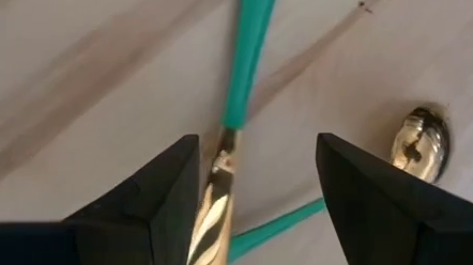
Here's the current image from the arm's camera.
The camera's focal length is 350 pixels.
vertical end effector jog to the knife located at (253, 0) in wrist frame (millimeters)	up by 39
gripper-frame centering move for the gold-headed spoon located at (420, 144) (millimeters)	right by 89, down by 32
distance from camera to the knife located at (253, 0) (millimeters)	143
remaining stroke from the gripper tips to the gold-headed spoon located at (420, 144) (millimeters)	56
